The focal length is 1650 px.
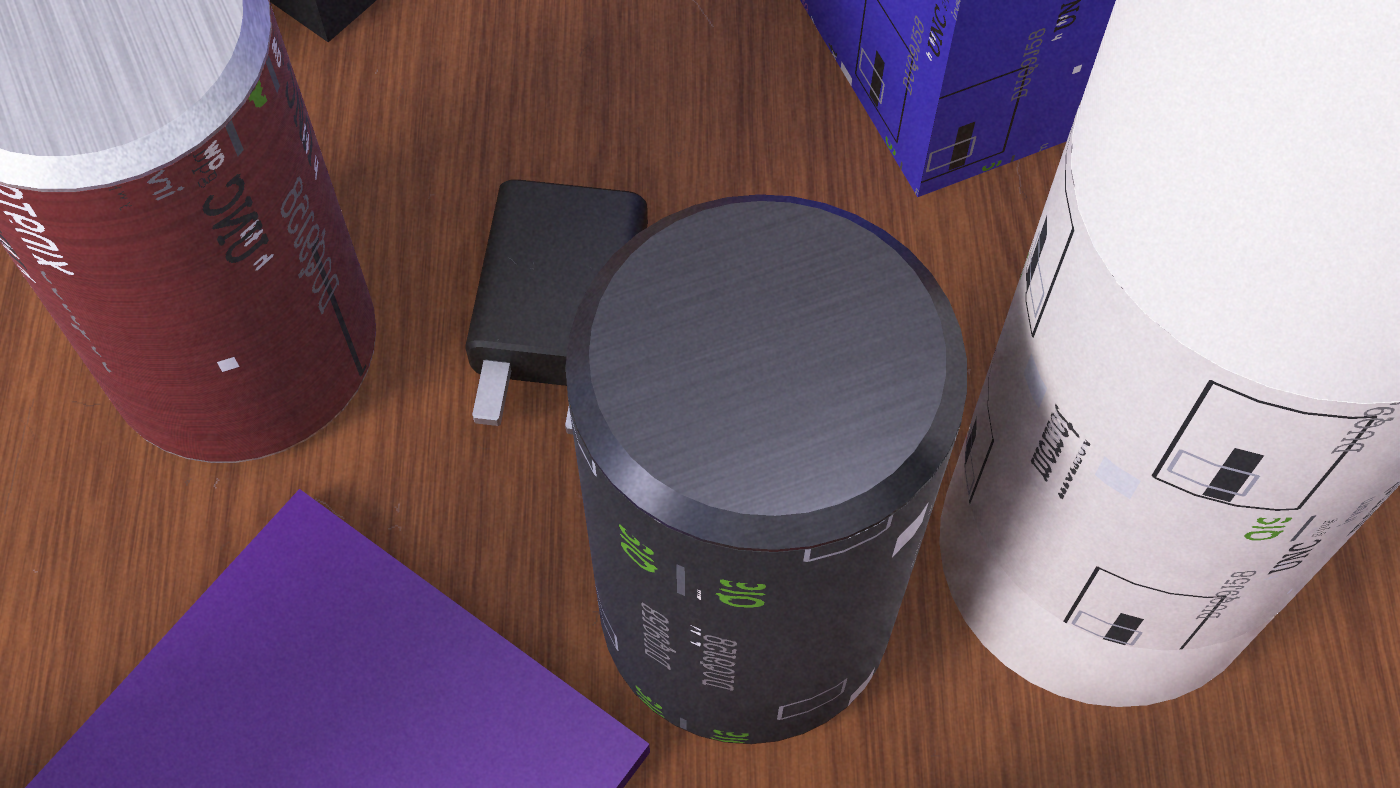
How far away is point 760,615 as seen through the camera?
283 millimetres

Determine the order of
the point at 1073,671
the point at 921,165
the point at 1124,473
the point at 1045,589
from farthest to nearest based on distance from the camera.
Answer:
the point at 921,165
the point at 1073,671
the point at 1045,589
the point at 1124,473

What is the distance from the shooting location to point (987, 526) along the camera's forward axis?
0.336m

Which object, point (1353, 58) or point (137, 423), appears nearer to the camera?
point (1353, 58)

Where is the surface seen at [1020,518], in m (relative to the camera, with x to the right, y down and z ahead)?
(0.062, 0.024, 0.317)

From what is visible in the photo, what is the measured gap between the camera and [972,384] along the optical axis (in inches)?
15.84

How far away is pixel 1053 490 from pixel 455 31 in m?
0.233

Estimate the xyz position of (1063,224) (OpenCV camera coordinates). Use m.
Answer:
(0.056, -0.026, 0.256)

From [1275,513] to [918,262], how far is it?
0.071m

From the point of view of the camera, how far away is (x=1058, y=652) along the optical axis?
1.139ft

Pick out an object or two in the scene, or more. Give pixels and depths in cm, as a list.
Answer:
- can [759, 455]: 25.9 cm

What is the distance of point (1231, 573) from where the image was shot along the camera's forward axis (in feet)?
0.958

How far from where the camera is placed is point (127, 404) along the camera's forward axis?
1.213 feet

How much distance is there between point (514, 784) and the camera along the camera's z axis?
350 mm

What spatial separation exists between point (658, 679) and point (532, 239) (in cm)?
11.9

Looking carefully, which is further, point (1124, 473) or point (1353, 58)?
point (1124, 473)

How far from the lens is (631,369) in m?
0.266

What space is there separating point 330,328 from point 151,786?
4.14 inches
